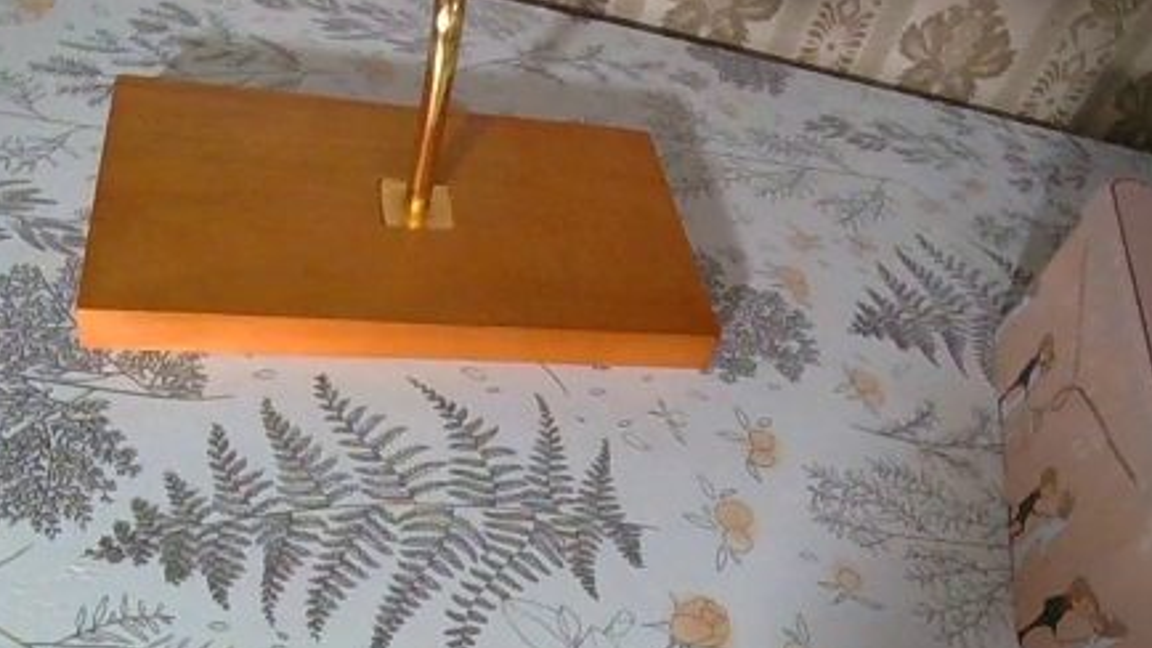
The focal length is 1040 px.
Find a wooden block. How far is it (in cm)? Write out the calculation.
Location: (237, 237)
Edge pixels: (94, 212), (683, 231)
Size in the image = √((683 − 94)² + (231 − 212)²) = 589 px
Physical size ≈ 21.0 cm
Depth = focal length × physical size ÷ size in the image = 1040 × 21.0 ÷ 589 = 37.1 cm
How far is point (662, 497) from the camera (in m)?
0.34
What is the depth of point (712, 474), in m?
0.35
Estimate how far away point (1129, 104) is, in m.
0.61
